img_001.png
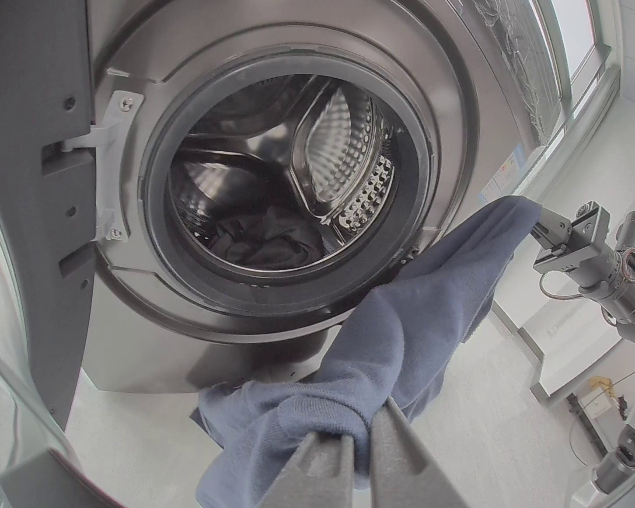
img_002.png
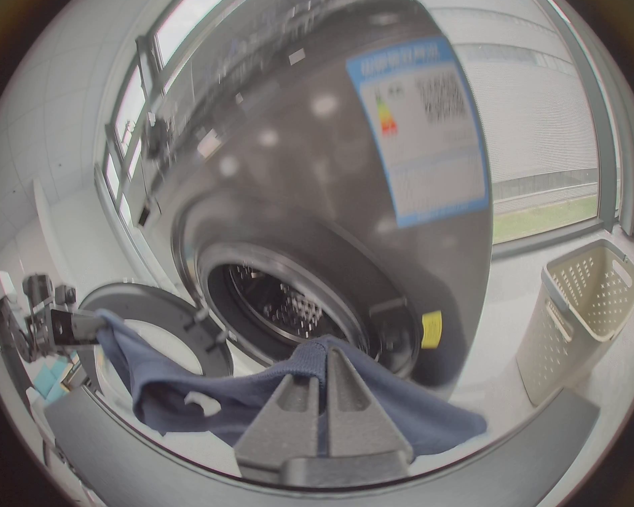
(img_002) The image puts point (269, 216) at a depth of 6.6 inches.
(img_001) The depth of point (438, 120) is 8.2 inches.
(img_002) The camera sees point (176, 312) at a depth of 12.0 inches.
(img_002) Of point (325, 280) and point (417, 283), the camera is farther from point (325, 280).
